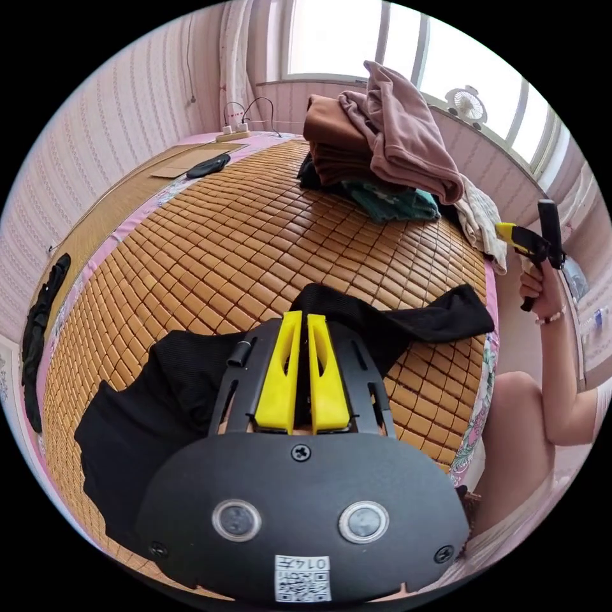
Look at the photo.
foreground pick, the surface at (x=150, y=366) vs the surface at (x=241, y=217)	the surface at (x=150, y=366)
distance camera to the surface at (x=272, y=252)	31 cm
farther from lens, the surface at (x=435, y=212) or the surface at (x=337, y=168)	the surface at (x=435, y=212)
